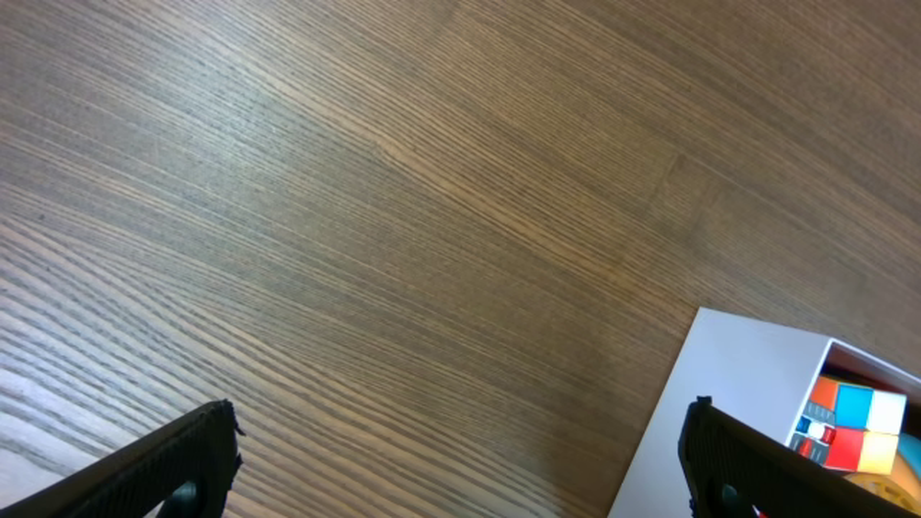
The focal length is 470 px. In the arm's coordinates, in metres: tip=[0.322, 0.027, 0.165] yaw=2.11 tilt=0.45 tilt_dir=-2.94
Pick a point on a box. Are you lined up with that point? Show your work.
Box: pixel (750, 361)
Going straight down, the gripper lands at: (409, 308)
Error right in the image: about 0.175 m
Error up in the image: about -0.022 m
Image right, in the arm's axes = (cos(yaw), sin(yaw)) = (cos(2.11), sin(2.11)) = (-0.513, 0.858)
Image up, in the arm's axes = (-sin(yaw), cos(yaw)) = (-0.858, -0.513)
Move = error right * image right + error up * image up = 0.175 * (-0.513, 0.858) + (-0.022) * (-0.858, -0.513) = (-0.071, 0.161) m
Goal = tip + move = (0.322, 0.027) + (-0.071, 0.161) = (0.251, 0.188) m
Length of the move = sqrt((-0.071)^2 + 0.161^2) = 0.176 m
Lined up (within 0.02 m)? 0.176 >= 0.02, so no
